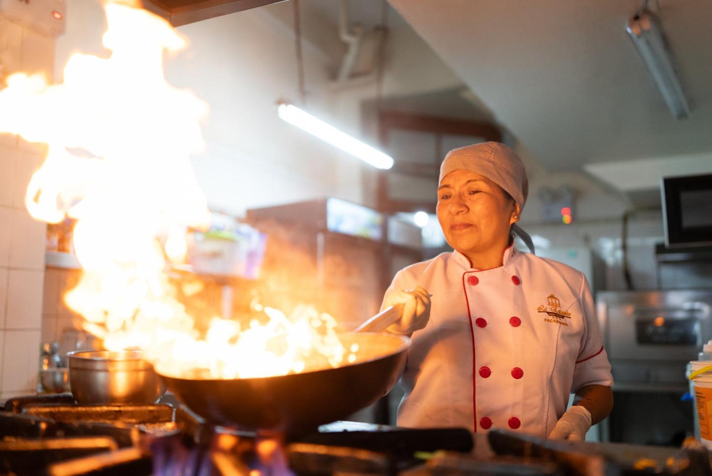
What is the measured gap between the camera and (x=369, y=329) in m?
1.18

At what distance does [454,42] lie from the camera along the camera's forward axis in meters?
2.70

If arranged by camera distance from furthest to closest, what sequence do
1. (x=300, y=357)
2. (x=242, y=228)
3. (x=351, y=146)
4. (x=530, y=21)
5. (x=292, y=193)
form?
1. (x=292, y=193)
2. (x=242, y=228)
3. (x=351, y=146)
4. (x=530, y=21)
5. (x=300, y=357)

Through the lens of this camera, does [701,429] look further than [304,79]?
No

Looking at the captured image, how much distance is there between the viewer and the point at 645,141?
385 cm

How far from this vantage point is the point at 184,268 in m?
3.98

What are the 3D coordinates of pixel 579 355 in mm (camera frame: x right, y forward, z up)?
(669, 1662, -351)

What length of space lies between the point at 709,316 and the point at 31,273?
455 cm

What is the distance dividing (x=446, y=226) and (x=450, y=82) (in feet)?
14.4

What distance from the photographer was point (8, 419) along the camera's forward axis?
3.45ft

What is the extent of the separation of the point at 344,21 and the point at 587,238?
335 centimetres

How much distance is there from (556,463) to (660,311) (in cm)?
420

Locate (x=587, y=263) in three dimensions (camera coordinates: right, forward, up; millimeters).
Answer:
(1953, 4672, -211)

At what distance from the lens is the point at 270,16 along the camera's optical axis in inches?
217

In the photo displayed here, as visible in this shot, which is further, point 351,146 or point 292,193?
point 292,193

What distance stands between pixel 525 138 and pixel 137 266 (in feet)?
8.96

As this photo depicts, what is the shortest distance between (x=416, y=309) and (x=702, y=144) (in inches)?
141

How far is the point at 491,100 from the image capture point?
11.0 feet

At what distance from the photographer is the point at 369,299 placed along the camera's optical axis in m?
5.41

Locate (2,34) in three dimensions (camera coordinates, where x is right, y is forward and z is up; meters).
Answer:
(-1.51, 2.36, 0.87)

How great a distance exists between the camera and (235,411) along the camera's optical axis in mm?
903

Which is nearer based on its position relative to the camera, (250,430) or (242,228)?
(250,430)

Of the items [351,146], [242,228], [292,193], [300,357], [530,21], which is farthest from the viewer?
[292,193]
